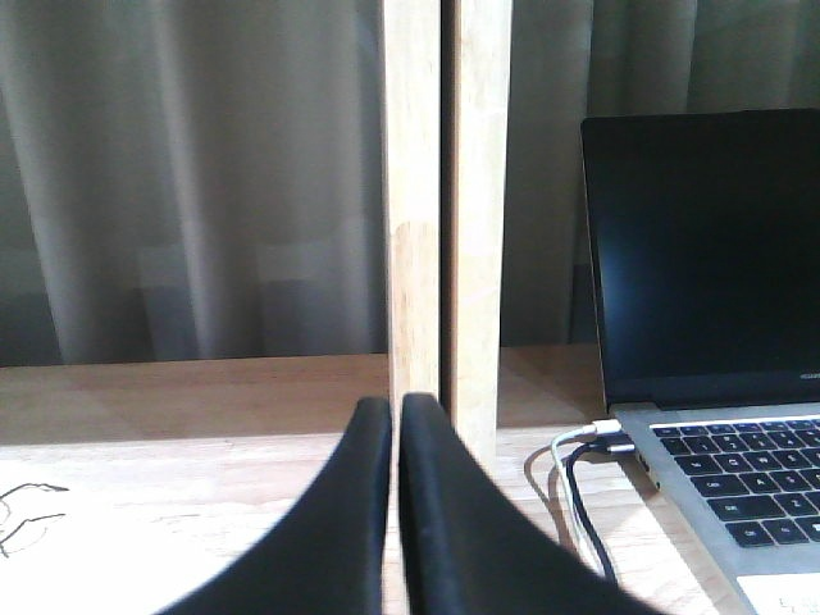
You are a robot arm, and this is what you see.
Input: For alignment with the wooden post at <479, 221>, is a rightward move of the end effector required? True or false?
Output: true
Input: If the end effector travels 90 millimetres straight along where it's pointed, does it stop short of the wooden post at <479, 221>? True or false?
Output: true
